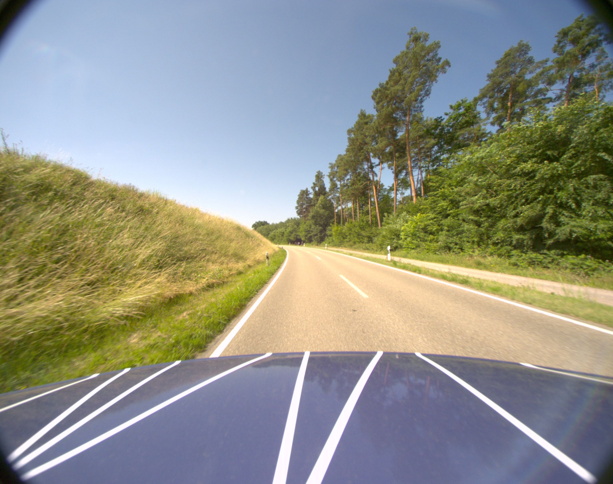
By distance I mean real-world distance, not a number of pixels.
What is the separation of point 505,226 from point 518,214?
33.6 inches

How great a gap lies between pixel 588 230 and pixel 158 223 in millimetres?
19886

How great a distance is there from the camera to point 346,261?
17.1 meters

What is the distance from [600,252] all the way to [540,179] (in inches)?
181

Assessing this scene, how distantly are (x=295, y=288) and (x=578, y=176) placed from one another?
1588cm

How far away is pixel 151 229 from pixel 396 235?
27496 millimetres

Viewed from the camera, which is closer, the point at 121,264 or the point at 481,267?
the point at 121,264

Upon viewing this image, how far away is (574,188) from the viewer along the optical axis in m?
10.5

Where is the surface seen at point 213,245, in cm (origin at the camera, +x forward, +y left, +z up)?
(1305, 569, -5)

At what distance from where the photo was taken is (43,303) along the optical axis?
12.9 feet

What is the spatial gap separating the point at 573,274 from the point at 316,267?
1208 cm

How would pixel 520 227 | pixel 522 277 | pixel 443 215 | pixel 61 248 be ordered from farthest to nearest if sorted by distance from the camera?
pixel 443 215, pixel 520 227, pixel 522 277, pixel 61 248

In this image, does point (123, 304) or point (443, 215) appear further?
point (443, 215)

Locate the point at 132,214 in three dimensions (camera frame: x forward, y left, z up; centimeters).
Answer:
(996, 812, 138)

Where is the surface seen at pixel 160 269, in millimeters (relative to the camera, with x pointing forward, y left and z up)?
(7771, 5310, -918)

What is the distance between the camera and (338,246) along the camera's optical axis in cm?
5924

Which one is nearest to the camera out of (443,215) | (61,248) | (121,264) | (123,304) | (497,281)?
(123,304)

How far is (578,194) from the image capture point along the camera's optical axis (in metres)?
10.7

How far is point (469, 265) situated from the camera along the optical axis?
14.2 m

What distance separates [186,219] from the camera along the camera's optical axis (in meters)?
15.2

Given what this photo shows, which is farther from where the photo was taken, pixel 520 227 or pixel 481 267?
pixel 481 267

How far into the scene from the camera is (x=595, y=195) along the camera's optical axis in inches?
416

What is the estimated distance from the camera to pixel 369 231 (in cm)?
4292
